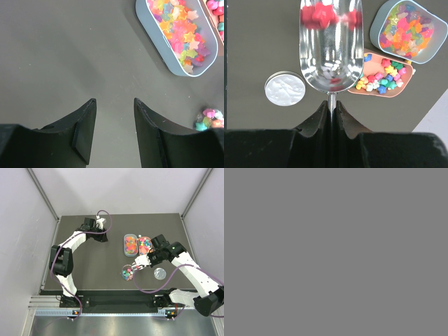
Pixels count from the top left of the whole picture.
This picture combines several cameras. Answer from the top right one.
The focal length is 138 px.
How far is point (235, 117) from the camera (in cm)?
30.9
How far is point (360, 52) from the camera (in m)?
0.13
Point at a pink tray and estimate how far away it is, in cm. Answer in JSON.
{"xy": [364, 92], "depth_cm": 34.3}
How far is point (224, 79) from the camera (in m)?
0.26
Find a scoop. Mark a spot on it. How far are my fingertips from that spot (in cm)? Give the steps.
Where the fingertips would meet: at (332, 103), depth ≈ 14.9 cm
Scoop: at (330, 52), depth ≈ 12.2 cm
Forward = object depth − fingertip depth = 12.2 − 14.9 = -2.7 cm
Right of the fingertips ≈ -0.1 cm
Down from the fingertips ≈ -4.9 cm
Straight-line distance = √(forward² + right² + down²) = √((-2.7)² + (-0.1)² + (-4.9)²) = 5.6 cm
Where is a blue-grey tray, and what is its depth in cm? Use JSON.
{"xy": [375, 33], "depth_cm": 27.9}
